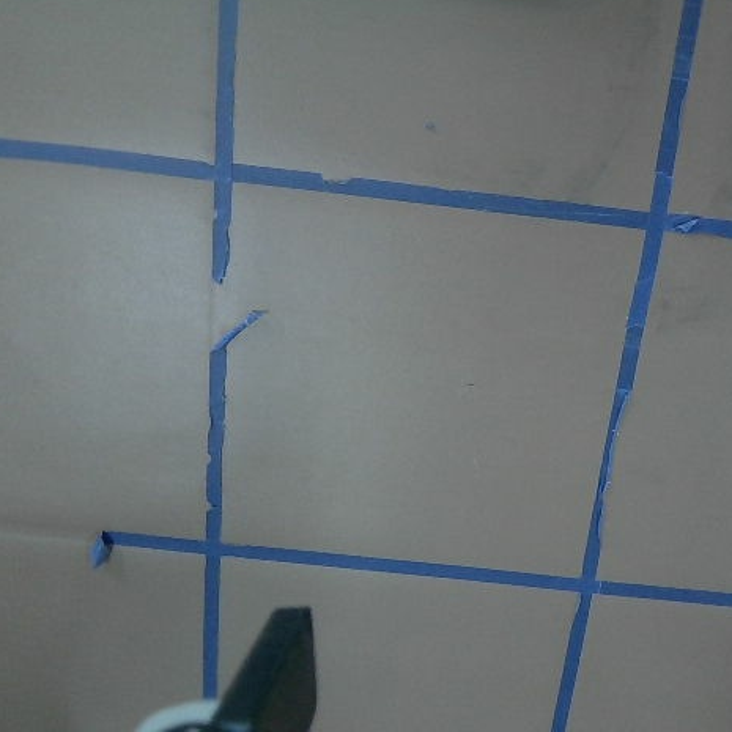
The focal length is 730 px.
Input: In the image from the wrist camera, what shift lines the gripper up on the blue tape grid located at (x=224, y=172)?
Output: You'd go 15.3 cm left and 13.3 cm up.
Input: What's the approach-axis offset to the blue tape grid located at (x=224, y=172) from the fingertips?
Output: About 25.5 cm, forward only.
